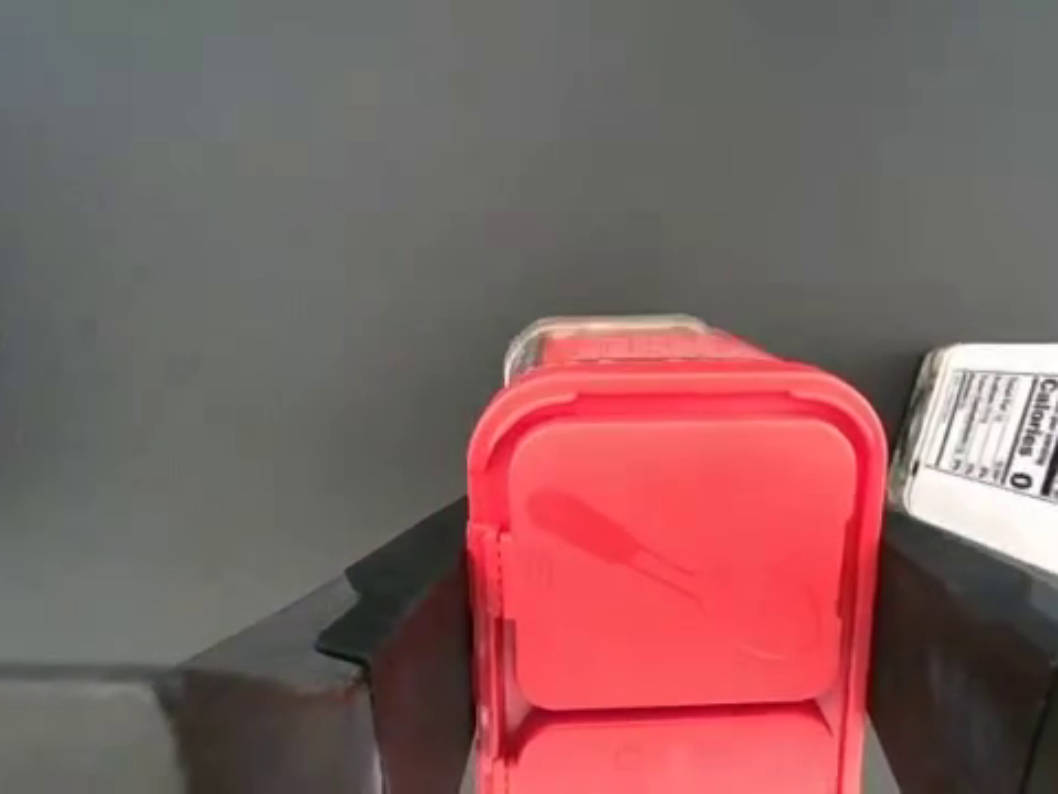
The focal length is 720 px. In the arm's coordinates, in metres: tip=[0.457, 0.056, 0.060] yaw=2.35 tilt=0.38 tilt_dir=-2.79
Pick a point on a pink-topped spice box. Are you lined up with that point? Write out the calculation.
Pink-topped spice box: at (671, 578)
Going straight down, the gripper lands at: (662, 529)
Error right in the image ≈ -0.006 m
Error up in the image ≈ 0.001 m
Image right, in the arm's axes = (cos(yaw), sin(yaw)) = (cos(2.35), sin(2.35)) = (-0.703, 0.711)
Image up, in the arm's axes = (-sin(yaw), cos(yaw)) = (-0.711, -0.703)
Move = error right × image right + error up × image up = -0.006 × (-0.703, 0.711) + 0.001 × (-0.711, -0.703) = (0.004, -0.005) m
Target = tip + move = (0.457, 0.056) + (0.004, -0.005) = (0.461, 0.051) m
Distance to move = √(0.004² + (-0.005)²) = 0.006 m
Lined up (within 0.02 m)? 0.006 < 0.02, so yes
